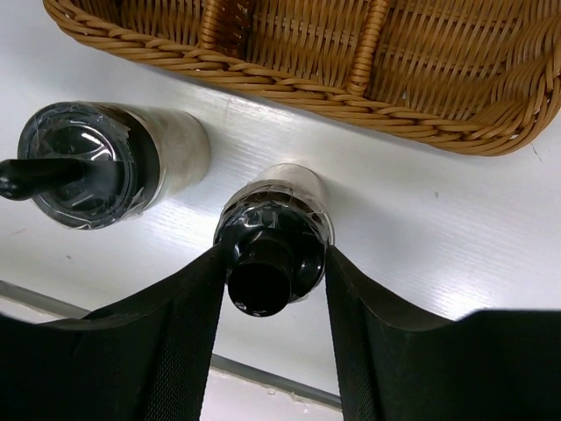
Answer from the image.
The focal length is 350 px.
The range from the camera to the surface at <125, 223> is twenty-nine centimetres.
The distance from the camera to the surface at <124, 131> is sixteen centimetres.
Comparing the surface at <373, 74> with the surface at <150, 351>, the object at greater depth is the surface at <373, 74>.
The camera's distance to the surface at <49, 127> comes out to sixteen centimetres.
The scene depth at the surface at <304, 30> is twenty-three centimetres.
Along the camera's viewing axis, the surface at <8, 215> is thirty centimetres out.
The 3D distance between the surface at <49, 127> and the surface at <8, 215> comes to twenty centimetres.
